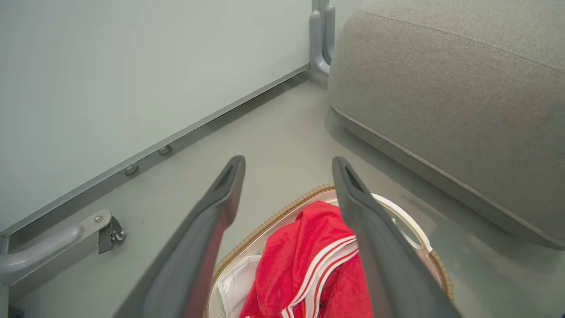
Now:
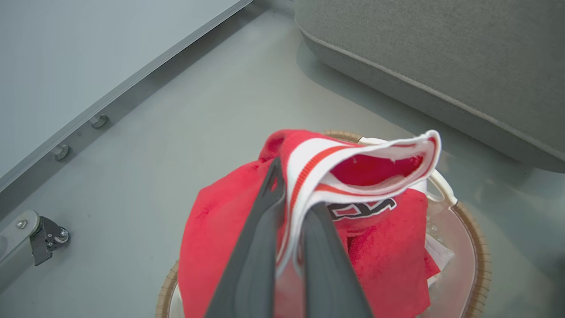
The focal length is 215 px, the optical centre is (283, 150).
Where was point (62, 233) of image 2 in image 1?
[121, 232]
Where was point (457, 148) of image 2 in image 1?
[452, 212]
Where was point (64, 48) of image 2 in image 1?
[161, 98]
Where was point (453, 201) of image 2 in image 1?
[429, 250]
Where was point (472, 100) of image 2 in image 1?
[459, 175]
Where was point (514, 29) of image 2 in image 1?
[482, 129]
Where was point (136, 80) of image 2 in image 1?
[200, 123]
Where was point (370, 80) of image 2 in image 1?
[381, 148]
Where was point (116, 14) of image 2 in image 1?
[200, 79]
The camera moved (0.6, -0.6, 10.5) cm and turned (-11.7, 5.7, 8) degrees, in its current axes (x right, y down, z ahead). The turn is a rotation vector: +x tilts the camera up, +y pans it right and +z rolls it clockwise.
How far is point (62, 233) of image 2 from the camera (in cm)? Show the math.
Same point in image 1: (121, 232)
Lens distortion: too large to triangulate
Depth by eye ≈ 35.0 cm
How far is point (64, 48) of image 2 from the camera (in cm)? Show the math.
Same point in image 1: (161, 98)
Lens distortion: too large to triangulate
Depth by eye ≈ 33.0 cm
